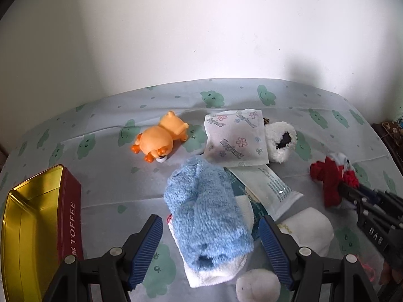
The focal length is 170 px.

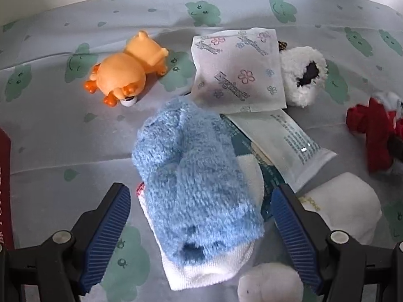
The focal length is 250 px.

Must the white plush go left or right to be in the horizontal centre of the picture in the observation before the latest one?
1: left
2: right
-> 1
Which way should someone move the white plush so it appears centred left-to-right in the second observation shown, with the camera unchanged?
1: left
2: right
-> 1
